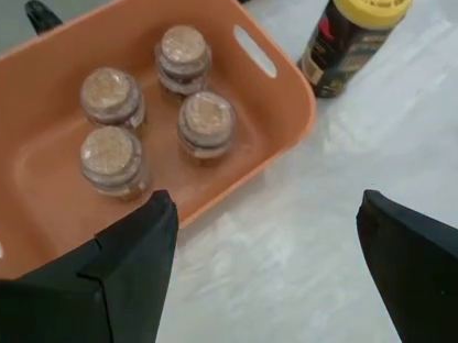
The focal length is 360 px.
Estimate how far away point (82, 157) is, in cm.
21.5
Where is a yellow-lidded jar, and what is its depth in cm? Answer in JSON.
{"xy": [370, 1], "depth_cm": 22.3}
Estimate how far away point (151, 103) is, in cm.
29.4
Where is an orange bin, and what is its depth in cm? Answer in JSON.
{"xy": [1, 129], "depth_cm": 24.2}
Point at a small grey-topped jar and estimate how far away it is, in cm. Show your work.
Position in the image: (111, 95)
Edge pixels: (80, 92), (143, 102)
Span in pixels = sqrt((143 - 80)**2 + (102 - 92)**2) = 64 px
Physical span ~ 4.1 cm
Depth = focal length * physical span / span in pixels = 360 * 4.1 / 64 = 23.1 cm
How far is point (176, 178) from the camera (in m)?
0.28
